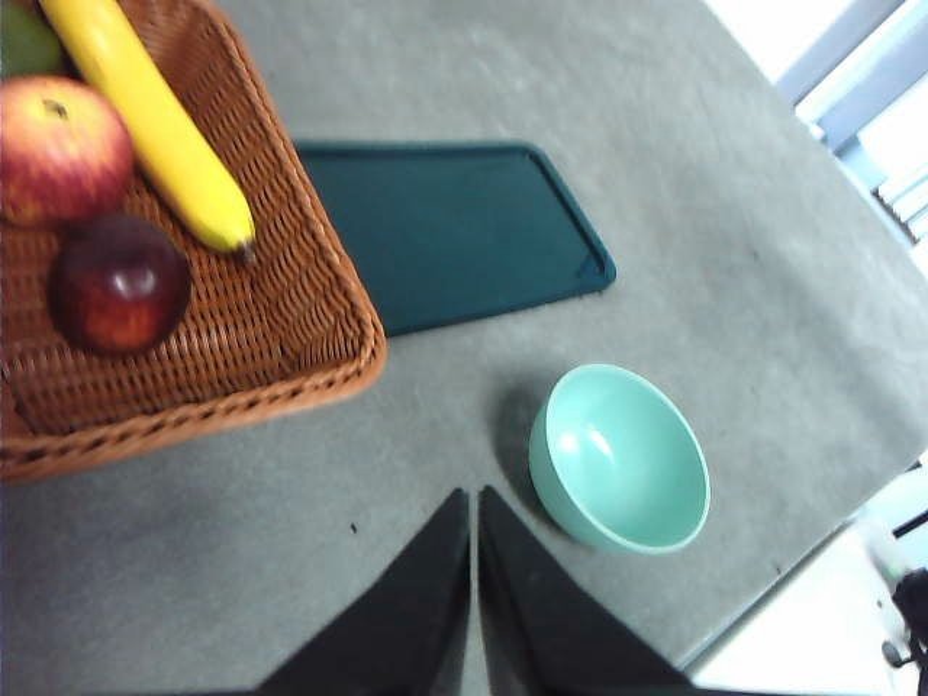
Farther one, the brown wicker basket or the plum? the brown wicker basket
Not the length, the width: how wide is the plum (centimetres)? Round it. 6 cm
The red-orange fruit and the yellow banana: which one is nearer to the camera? the red-orange fruit
